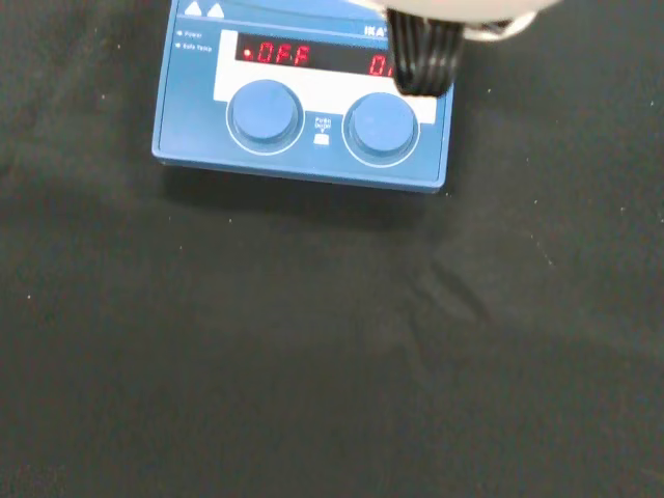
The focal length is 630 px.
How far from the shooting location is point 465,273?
0.347 metres

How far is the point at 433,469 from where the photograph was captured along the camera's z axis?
30.1 centimetres

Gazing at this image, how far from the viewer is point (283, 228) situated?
351 millimetres

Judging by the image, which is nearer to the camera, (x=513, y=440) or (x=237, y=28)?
(x=513, y=440)

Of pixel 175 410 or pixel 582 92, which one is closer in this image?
pixel 175 410

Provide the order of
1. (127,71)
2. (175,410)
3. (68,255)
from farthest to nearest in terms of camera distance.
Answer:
(127,71) → (68,255) → (175,410)

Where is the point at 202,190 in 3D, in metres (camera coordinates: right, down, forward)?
(-0.074, -0.034, 0.357)

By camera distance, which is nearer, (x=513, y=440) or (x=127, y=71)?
(x=513, y=440)

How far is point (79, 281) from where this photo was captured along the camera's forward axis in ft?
1.077

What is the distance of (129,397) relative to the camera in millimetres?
305

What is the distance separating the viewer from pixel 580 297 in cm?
34.5

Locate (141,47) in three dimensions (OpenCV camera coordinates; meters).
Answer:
(-0.121, -0.127, 0.400)

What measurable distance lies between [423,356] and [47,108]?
0.258 m

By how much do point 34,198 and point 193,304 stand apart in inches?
4.23

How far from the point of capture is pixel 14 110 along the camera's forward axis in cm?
37.1

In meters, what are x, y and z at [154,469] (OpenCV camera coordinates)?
(-0.082, 0.100, 0.291)

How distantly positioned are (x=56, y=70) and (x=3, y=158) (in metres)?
0.067

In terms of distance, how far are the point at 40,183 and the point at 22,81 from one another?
0.243 feet

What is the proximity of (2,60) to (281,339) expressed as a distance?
0.804 ft

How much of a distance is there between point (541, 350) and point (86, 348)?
0.753 ft

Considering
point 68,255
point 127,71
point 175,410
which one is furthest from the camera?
point 127,71

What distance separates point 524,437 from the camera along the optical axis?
0.310 m

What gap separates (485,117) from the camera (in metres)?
0.395
